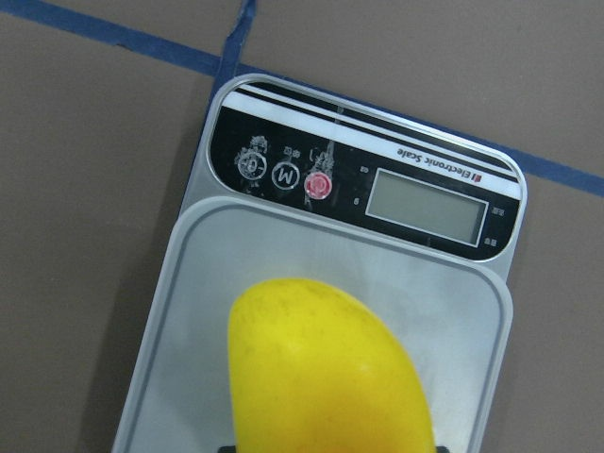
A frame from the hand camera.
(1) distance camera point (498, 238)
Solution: Approx. 20 centimeters
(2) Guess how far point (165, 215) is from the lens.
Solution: Approx. 20 centimeters
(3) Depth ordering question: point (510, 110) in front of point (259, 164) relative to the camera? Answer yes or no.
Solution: No
